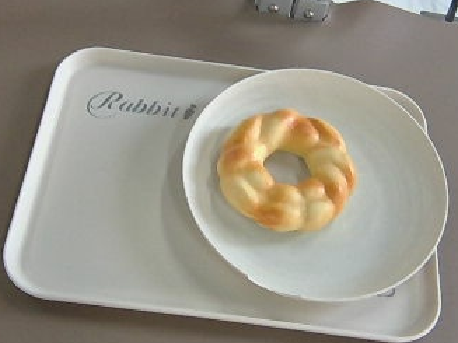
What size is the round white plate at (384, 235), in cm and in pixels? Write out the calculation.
Actual size ≈ 19.3 cm
Opposite edges: (222, 92), (408, 277)
Apparent size = √((408 − 222)² + (277 − 92)²) = 262 px
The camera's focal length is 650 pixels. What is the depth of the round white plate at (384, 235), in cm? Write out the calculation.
Distance = focal length × actual size / apparent size = 650 × 19.3 / 262 = 47.9 cm
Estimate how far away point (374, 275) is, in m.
0.44
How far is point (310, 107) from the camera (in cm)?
51.2
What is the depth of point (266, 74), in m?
0.51
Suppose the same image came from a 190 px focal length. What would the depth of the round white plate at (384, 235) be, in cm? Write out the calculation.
Distance = focal length × actual size / apparent size = 190 × 19.3 / 262 = 14.0 cm
